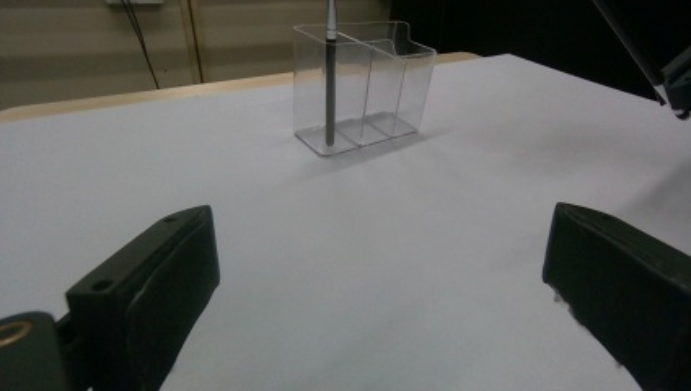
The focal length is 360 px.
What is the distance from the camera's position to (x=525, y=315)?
0.20 metres

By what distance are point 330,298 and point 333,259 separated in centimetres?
3.0

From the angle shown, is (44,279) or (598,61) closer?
(44,279)

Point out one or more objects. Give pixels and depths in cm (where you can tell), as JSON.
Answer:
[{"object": "clear three-compartment organizer", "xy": [367, 87]}, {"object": "grey pen", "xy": [330, 80], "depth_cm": 28.3}]

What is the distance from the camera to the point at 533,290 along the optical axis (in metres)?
0.22

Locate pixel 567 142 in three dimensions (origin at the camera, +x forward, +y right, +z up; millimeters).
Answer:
(399, 252, 60)

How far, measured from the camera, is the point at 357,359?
17.5 centimetres

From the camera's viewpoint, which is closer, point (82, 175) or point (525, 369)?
point (525, 369)

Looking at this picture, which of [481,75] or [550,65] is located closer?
[481,75]

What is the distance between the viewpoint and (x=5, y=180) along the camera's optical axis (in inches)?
10.36

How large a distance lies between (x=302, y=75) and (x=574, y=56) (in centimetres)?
111.4

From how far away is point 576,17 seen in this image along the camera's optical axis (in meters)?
1.04

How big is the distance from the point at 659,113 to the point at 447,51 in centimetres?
114.9

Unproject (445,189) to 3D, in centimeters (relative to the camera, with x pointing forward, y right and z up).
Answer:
(30.2, 8.5, 0.5)

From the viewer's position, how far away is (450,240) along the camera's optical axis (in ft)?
0.82

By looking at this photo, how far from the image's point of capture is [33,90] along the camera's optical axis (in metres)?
1.13

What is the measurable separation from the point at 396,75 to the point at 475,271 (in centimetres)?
18.6

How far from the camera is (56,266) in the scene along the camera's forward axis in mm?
204
